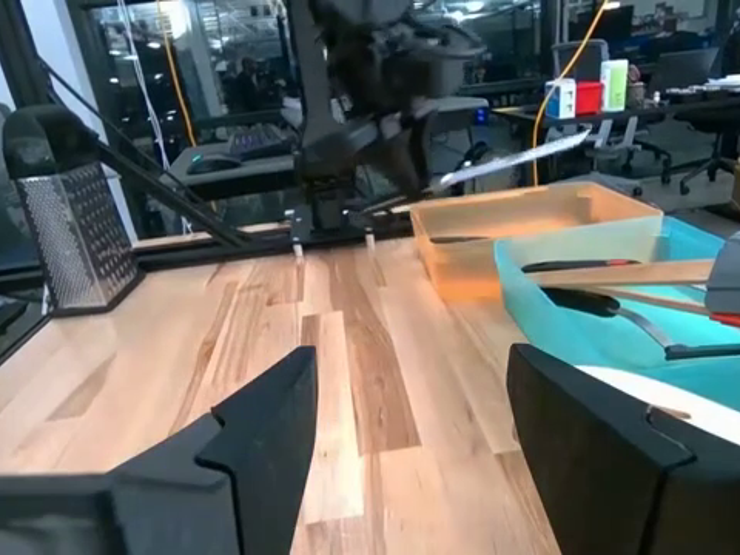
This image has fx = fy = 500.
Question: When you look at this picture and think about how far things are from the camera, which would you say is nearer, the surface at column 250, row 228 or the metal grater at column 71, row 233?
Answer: The metal grater at column 71, row 233

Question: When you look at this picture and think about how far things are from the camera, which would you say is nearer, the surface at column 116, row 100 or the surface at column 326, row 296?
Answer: The surface at column 326, row 296

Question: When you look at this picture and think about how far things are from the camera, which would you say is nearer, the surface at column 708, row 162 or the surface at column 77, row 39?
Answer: The surface at column 77, row 39

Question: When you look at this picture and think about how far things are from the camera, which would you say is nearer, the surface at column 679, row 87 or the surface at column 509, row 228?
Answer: The surface at column 509, row 228

